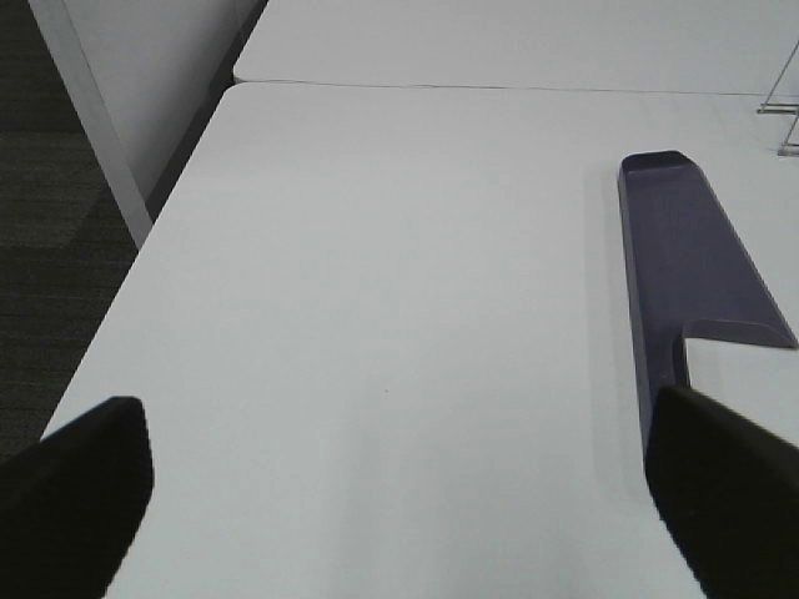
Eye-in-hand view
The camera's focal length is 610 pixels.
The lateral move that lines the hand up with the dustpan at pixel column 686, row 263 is 231 millimetres right.
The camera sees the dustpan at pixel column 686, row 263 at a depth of 485 millimetres.
